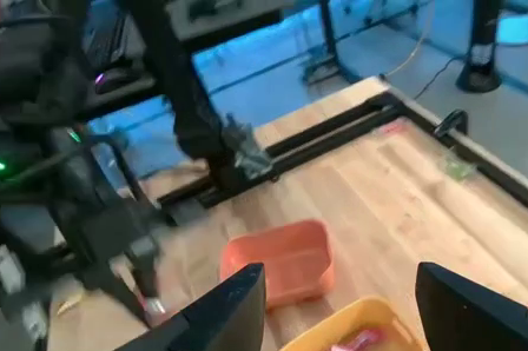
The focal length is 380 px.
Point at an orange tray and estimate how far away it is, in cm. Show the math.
Location: (291, 247)
Edge pixels: (267, 231), (286, 305)
Apparent span = sqrt((286 - 267)^2 + (305 - 231)^2) = 76 px
Real span: about 11.5 cm
Distance = focal length * real span / apparent span = 380 * 11.5 / 76 = 57.5 cm
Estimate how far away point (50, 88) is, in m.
0.314
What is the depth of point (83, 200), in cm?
33.0
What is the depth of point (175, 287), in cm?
60.6
